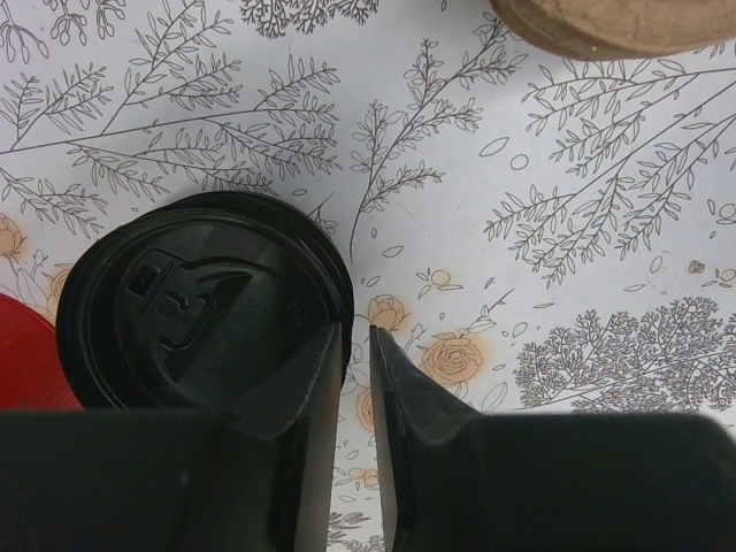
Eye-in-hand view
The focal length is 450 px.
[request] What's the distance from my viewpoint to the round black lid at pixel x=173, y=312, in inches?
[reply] 6.7 in
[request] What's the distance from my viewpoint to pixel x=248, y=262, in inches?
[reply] 6.6 in
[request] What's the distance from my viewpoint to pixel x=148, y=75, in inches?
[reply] 6.4 in
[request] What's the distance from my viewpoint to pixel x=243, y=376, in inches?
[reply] 6.9 in
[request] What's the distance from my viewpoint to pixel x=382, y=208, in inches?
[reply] 7.1 in
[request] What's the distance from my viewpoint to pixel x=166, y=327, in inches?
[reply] 6.8 in
